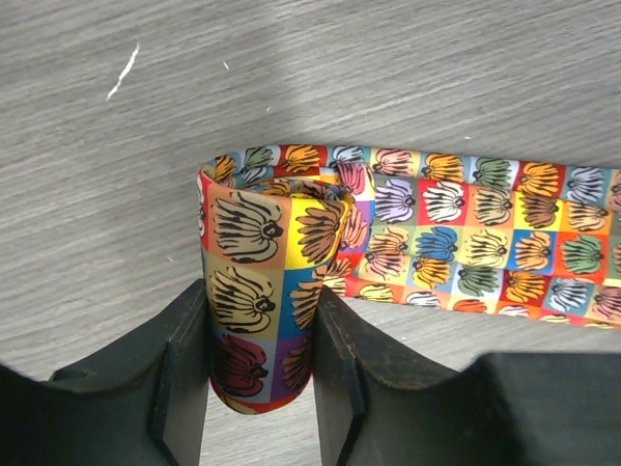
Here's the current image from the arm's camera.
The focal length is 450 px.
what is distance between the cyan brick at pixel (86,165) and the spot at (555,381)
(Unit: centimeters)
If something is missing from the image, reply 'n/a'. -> n/a
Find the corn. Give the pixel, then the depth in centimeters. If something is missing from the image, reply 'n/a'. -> n/a
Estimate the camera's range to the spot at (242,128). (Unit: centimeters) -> 18.8
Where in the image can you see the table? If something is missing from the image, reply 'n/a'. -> (35,225)
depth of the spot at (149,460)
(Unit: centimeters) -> 6.7
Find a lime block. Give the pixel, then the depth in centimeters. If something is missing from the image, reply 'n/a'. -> n/a
